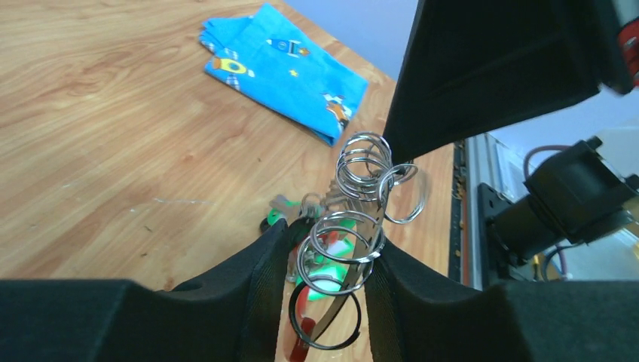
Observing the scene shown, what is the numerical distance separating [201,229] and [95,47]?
20.5 centimetres

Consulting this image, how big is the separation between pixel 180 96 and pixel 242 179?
0.340 ft

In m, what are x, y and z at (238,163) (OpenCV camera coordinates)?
(-0.076, -0.018, 0.286)

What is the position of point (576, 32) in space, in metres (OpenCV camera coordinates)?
(0.073, -0.044, 0.093)

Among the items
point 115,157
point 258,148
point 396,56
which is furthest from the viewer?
point 396,56

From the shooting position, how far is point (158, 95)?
0.291 meters

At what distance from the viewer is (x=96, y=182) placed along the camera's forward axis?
0.215 metres

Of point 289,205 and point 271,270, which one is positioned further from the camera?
point 289,205

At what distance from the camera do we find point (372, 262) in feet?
0.351

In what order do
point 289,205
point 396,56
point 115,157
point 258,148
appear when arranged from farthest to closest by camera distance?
point 396,56, point 258,148, point 289,205, point 115,157

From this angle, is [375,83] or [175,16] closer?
[175,16]

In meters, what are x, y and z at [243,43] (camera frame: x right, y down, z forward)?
(-0.098, -0.169, 0.388)

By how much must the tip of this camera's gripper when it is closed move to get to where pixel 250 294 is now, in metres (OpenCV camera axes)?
(-0.017, 0.007, -0.074)

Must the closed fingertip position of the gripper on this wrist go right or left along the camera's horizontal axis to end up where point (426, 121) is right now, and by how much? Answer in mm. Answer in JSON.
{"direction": "right", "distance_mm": 43}

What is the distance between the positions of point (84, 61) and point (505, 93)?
319 millimetres

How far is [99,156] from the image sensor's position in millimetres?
227

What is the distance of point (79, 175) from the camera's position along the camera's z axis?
0.213 m

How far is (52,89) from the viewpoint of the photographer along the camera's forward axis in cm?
24.2

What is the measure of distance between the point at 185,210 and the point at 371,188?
154 millimetres

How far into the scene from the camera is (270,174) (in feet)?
0.971

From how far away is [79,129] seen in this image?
0.233m

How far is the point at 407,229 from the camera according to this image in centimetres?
34.0

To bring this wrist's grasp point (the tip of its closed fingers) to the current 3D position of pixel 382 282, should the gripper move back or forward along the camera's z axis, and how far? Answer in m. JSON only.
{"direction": "back", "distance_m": 0.059}

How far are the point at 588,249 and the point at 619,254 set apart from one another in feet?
0.358

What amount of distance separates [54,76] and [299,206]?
218 mm

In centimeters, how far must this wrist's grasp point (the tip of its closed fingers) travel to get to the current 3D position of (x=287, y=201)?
14.0

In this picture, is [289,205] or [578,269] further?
[578,269]
